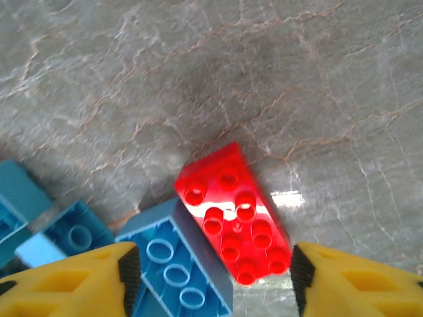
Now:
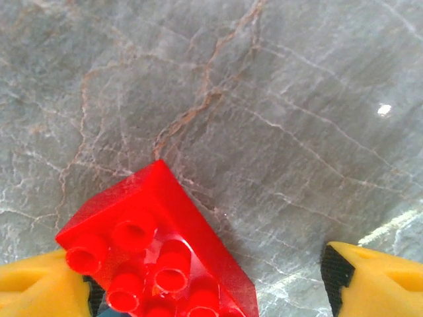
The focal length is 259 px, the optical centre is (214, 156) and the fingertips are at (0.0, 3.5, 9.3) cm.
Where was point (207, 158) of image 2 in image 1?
[316, 168]
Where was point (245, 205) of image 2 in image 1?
[314, 206]
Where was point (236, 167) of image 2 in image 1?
[327, 182]
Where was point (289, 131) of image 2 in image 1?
[367, 179]
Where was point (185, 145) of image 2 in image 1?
[311, 154]
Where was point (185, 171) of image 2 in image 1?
[299, 167]
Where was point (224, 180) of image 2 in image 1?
[315, 185]
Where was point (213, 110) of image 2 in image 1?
[340, 146]
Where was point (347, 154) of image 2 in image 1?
[386, 209]
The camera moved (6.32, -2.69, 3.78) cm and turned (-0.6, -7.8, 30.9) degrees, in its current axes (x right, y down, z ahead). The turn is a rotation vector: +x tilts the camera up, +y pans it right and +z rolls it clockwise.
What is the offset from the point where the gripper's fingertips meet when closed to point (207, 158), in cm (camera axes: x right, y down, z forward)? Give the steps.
Match in image 1: (316, 168)
Lens distortion: small
Corrected for the turn = (316, 168) rotated by (0.6, 7.8, -30.9) degrees = (348, 99)
Shift in x = 348 - 207 = 141 px
Pixels from centre = 348 - 214 = 134 px
Depth = (focal length * move right - pixels from centre * move ahead) / shift = (259 * 6.32 - 134 * 3.78) / 141 = (1636.88 - 506.52) / 141 = 1130.36 / 141 = 8.0 cm
Right of the camera = (x - centre x) * depth / focal length = (207 - 214) * 8.0 / 259 = -0.2 cm
Down from the camera = (y - centre y) * depth / focal length = (158 - 156) * 8.0 / 259 = 0.1 cm
From the fingertips = (right, down, depth) - fingertips = (-0.2, 0.1, 8.0) - (0.0, 3.5, 9.3) = (-0.2, -3.4, -1.3) cm
Would the fingertips close on that exact spot? no
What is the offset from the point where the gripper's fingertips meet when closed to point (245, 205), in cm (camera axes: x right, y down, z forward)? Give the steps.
Match in image 1: (314, 206)
Lens distortion: small
Corrected for the turn = (314, 206) rotated by (0.6, 7.8, -30.9) degrees = (367, 135)
Shift in x = 367 - 245 = 122 px
Pixels from centre = 367 - 214 = 153 px
Depth = (focal length * move right - pixels from centre * move ahead) / shift = (259 * 6.32 - 153 * 3.78) / 122 = (1636.88 - 578.34) / 122 = 1058.54 / 122 = 8.7 cm
Right of the camera = (x - centre x) * depth / focal length = (245 - 214) * 8.7 / 259 = 1.0 cm
Down from the camera = (y - centre y) * depth / focal length = (205 - 156) * 8.7 / 259 = 1.6 cm
From the fingertips = (right, down, depth) - fingertips = (1.0, 1.6, 8.7) - (0.0, 3.5, 9.3) = (1.0, -1.9, -0.6) cm
Would the fingertips close on that exact spot? no
